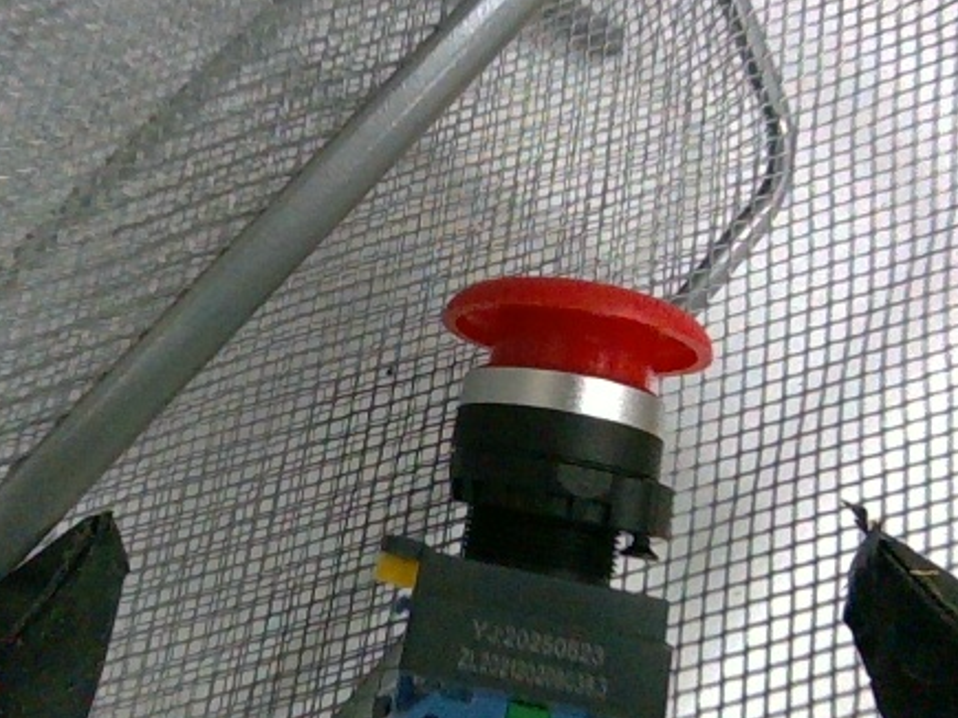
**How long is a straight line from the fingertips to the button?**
2.8 cm.

